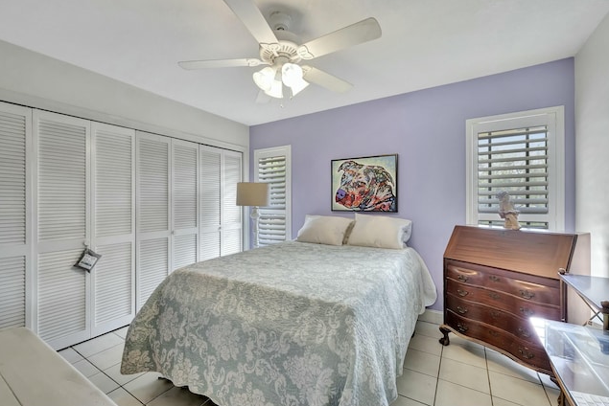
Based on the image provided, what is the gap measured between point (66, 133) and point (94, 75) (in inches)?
24.3

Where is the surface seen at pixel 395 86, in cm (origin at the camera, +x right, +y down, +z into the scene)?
(94, -120, 274)

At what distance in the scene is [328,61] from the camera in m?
2.23

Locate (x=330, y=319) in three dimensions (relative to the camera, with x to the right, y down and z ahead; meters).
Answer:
(0.12, 0.55, 1.24)

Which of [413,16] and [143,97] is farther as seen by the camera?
[143,97]

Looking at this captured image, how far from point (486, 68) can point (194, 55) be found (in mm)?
2522

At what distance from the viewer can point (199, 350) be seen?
1.56 meters

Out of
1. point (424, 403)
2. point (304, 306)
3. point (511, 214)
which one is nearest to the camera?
point (304, 306)

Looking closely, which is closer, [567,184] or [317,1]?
[317,1]

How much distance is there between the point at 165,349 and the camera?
1690 mm

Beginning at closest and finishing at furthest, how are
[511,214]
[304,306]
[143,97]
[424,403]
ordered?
[304,306] → [424,403] → [511,214] → [143,97]

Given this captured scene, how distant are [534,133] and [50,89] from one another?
13.7ft

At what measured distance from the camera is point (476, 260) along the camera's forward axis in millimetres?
2040

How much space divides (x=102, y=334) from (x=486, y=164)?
403 cm

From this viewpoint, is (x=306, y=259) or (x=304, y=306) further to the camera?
(x=306, y=259)

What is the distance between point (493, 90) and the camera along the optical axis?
249 cm

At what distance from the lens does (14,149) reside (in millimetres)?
2066

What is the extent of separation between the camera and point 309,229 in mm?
3093

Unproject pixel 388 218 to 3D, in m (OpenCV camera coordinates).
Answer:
(0.90, 0.17, 2.83)

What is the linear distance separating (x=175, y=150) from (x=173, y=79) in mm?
856

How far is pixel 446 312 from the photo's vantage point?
2.27m

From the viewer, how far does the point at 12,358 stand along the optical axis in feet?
2.68

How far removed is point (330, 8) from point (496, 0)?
97 cm
